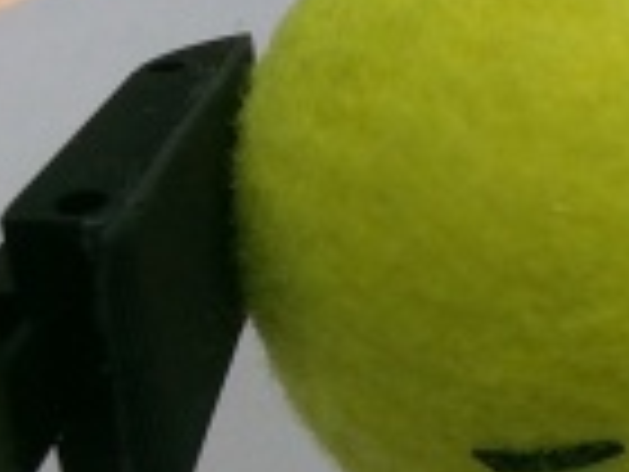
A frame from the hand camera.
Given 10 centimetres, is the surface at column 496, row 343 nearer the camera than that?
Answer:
yes
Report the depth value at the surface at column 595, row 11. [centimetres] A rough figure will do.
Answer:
The depth is 6 centimetres.
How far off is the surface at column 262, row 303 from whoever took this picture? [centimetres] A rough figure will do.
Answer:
Close to 8 centimetres.
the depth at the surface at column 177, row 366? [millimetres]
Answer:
Close to 84 millimetres.
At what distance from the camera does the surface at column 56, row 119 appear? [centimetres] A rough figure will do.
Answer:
Around 30 centimetres.
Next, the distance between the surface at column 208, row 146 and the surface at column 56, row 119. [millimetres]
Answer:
Approximately 223 millimetres.
